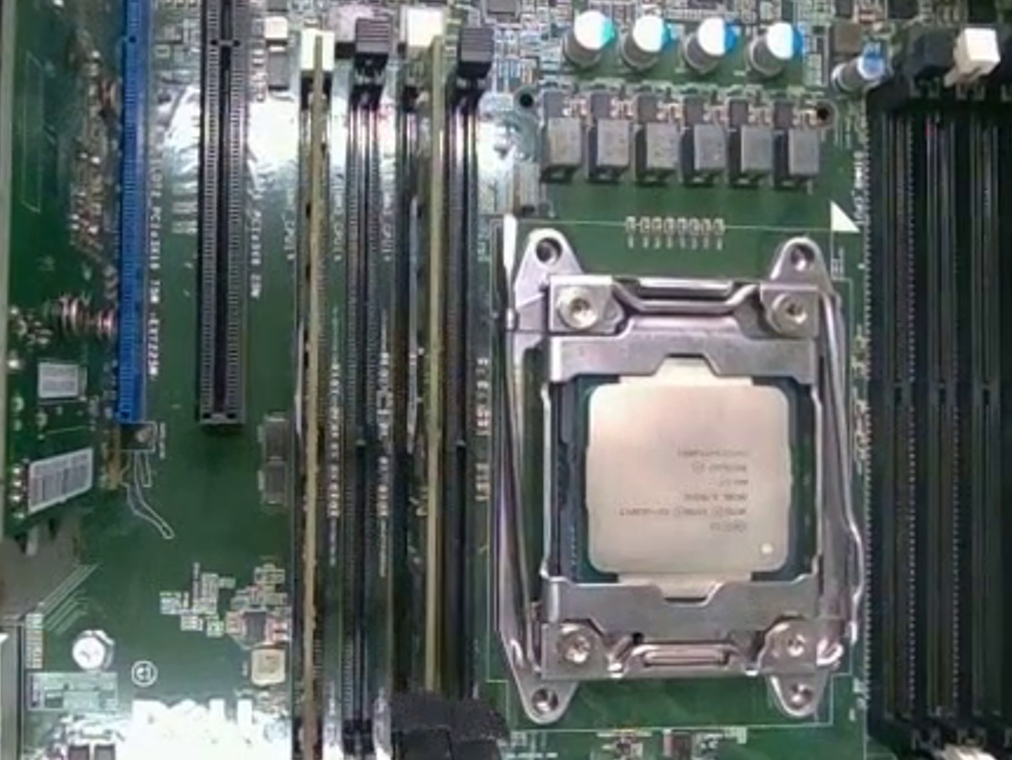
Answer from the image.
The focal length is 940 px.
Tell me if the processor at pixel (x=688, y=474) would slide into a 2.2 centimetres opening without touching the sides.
no
